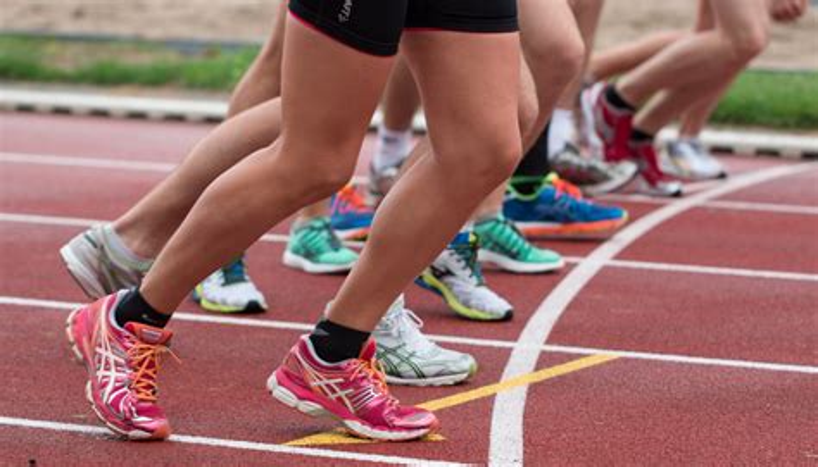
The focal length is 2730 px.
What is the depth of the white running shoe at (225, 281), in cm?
920.7
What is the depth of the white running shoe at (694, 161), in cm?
1537.3
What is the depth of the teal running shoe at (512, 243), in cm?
1043.0
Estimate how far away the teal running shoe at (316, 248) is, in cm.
1034.0
